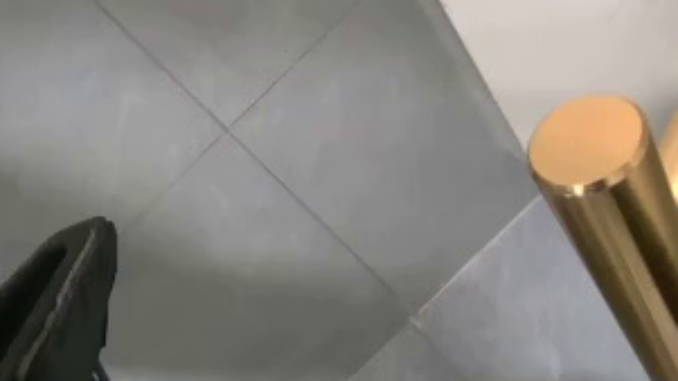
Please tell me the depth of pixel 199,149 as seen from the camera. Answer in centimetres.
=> 64.7 cm
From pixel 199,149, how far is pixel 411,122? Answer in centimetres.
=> 20.7 cm
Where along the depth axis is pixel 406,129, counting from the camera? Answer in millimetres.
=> 724 mm
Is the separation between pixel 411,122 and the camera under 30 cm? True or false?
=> false
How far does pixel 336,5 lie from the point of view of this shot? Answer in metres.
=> 0.620 m
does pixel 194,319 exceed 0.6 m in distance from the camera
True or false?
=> true
